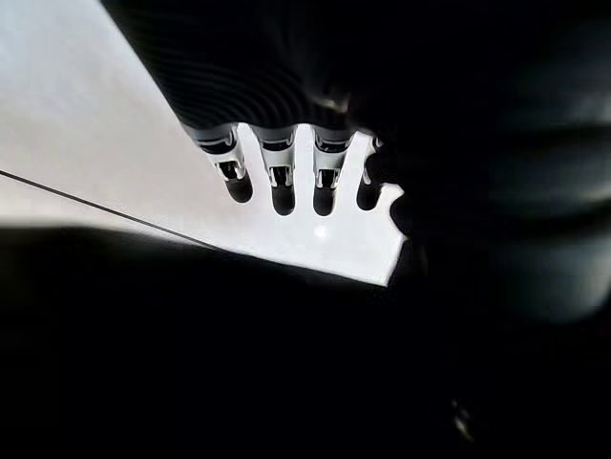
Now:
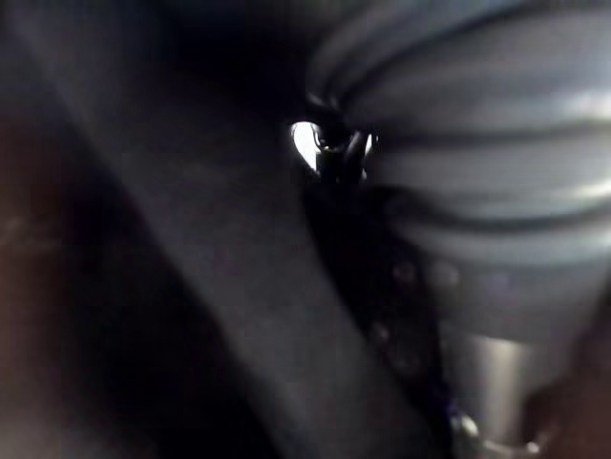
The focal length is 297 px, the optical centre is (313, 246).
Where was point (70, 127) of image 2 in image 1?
out of view
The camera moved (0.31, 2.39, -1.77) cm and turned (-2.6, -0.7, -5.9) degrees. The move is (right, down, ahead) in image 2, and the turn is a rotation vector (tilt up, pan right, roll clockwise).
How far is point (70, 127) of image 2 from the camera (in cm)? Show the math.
Same point in image 1: out of view, so can't triangulate
Depth ~ 6.0 cm
